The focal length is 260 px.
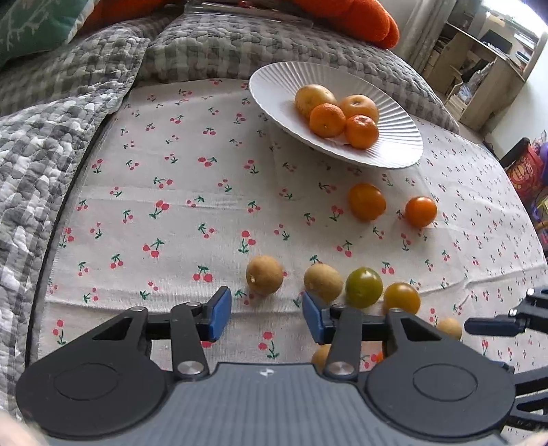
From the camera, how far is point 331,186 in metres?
0.24

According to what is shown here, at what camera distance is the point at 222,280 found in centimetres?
17.5

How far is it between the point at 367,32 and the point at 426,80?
2097 mm

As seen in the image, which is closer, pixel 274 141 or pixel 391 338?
pixel 391 338

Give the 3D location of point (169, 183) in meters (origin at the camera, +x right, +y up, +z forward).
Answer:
(-0.084, 0.044, 0.208)

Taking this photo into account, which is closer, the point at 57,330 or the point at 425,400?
the point at 425,400

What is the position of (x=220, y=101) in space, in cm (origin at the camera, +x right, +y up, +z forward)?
(-5.6, 16.0, 27.5)

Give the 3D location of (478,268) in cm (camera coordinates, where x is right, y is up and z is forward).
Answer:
(25.7, -4.1, 22.7)

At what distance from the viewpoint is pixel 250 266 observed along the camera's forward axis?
0.546ft

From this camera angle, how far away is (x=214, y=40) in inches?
10.54

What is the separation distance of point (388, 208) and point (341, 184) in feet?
0.18

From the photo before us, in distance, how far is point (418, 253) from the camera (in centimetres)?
21.8

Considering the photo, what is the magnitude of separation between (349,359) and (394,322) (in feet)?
0.10

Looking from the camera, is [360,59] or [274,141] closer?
[274,141]

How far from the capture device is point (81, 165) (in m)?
0.20

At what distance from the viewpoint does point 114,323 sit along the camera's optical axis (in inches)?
3.09

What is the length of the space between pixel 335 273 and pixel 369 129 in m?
0.16

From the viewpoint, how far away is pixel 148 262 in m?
0.17

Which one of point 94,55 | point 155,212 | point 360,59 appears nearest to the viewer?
point 155,212

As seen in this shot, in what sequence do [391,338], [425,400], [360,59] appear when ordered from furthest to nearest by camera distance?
[360,59] → [391,338] → [425,400]

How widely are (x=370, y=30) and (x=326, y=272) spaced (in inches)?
18.80

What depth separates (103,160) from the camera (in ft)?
0.68
